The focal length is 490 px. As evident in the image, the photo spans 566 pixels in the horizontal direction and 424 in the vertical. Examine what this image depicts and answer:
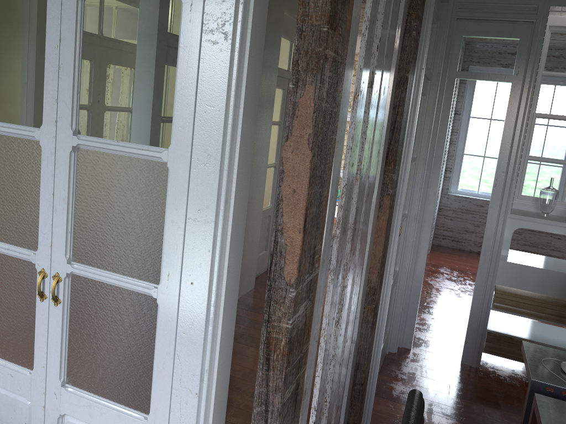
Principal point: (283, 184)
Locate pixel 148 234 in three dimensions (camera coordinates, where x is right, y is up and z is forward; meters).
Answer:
(-0.42, -0.16, 1.53)

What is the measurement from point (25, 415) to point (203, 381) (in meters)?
0.82

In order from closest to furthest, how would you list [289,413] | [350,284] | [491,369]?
[289,413]
[350,284]
[491,369]

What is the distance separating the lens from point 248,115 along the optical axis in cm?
141

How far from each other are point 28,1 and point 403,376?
126 inches

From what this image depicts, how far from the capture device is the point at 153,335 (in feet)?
5.13

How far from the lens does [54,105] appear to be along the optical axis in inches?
62.6

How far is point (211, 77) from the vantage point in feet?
4.47

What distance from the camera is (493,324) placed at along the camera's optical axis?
378 centimetres

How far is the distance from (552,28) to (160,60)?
3.31 meters

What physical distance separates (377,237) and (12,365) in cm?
157

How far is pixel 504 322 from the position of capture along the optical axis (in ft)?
12.7

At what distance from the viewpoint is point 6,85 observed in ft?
5.51

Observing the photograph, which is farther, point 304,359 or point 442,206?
point 442,206

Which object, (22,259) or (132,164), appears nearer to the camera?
(132,164)

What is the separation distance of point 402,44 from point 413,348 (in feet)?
8.78

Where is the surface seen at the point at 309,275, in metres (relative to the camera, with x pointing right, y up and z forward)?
(0.06, -0.21, 1.14)

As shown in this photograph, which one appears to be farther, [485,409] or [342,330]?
[485,409]

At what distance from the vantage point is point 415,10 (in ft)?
6.93

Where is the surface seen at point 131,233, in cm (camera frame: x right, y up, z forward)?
(-48, -15, 155)

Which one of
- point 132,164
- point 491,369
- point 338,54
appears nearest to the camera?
point 338,54

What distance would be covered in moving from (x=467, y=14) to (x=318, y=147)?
296 cm

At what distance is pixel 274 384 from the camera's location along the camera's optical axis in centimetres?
109
